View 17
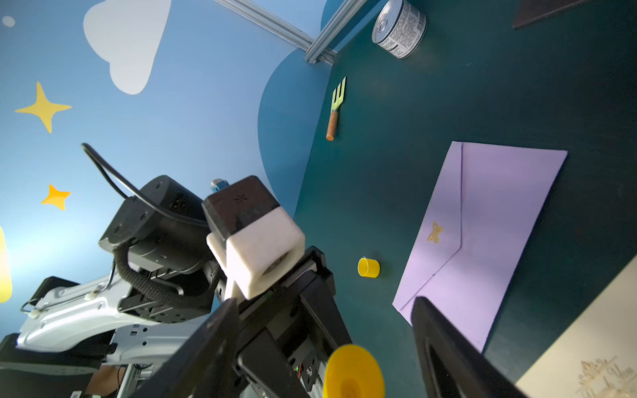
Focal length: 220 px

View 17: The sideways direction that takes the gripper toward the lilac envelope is right.
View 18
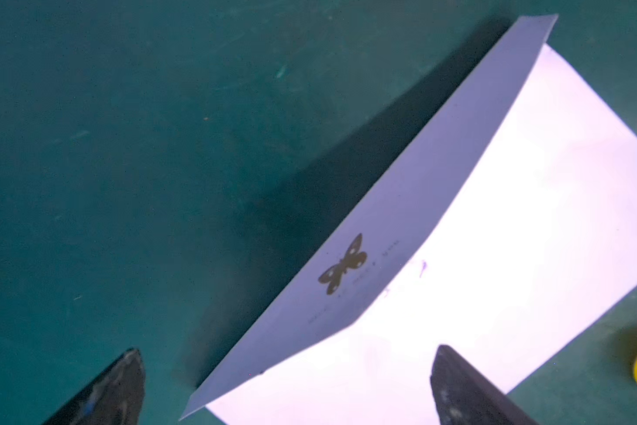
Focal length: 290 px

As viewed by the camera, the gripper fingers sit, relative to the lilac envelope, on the left.
